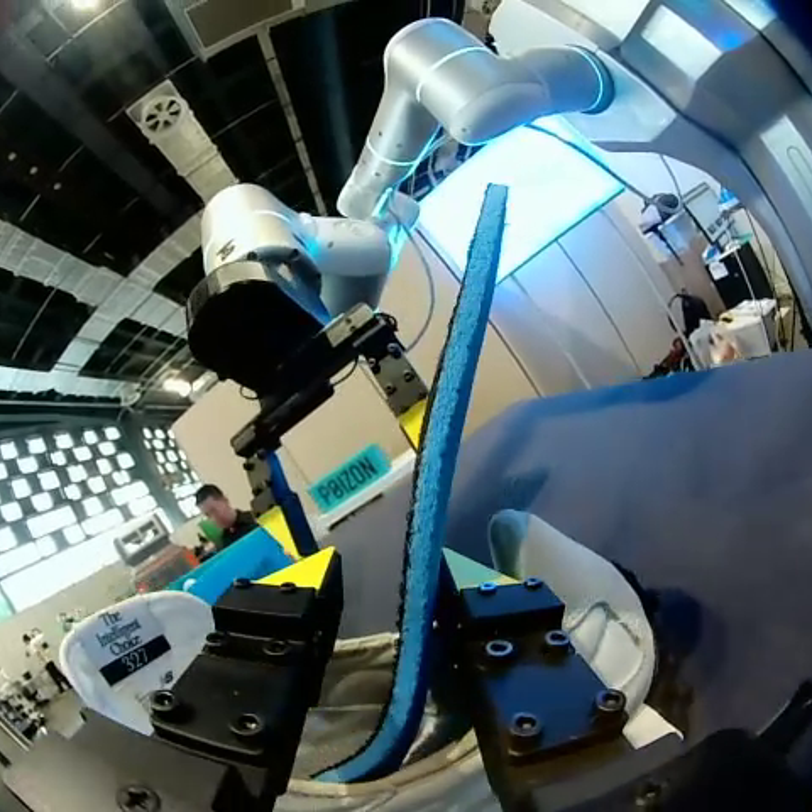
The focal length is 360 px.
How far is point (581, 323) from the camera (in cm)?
212.7
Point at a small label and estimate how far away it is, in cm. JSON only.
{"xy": [367, 466], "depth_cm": 176.2}
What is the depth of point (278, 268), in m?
0.237
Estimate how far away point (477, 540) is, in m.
0.377
